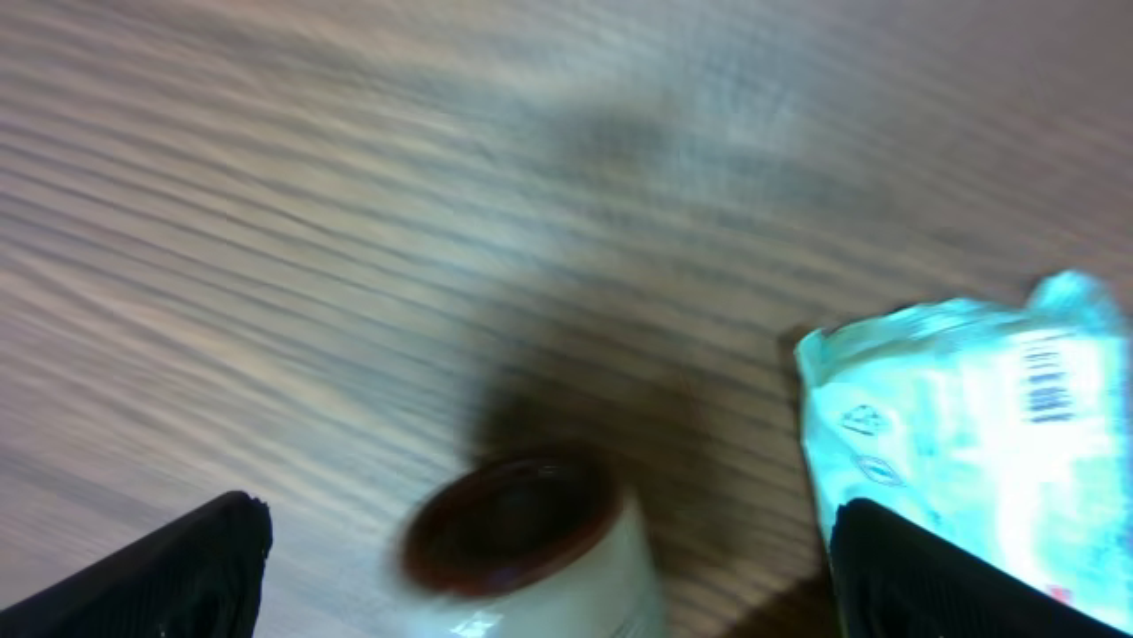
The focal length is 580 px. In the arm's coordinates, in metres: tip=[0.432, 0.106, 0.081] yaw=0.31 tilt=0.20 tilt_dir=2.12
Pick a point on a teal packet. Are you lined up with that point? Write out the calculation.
Teal packet: at (965, 390)
Where the gripper would land: (576, 366)
Gap right in the image ≈ 0.104 m
Gap up in the image ≈ 0.002 m
Image right, in the arm's axes = (cos(yaw), sin(yaw)) = (cos(0.31), sin(0.31)) = (0.952, 0.305)
Image up, in the arm's axes = (-sin(yaw), cos(yaw)) = (-0.305, 0.952)
Move = gap right · image right + gap up · image up = 0.104 · (0.952, 0.305) + 0.002 · (-0.305, 0.952) = (0.098, 0.034) m
Goal = tip + move = (0.432, 0.106) + (0.098, 0.034) = (0.530, 0.140) m
Length of the move = √(0.098² + 0.034²) = 0.104 m
Lined up (within 0.02 m)? 0.104 ≥ 0.02, so no
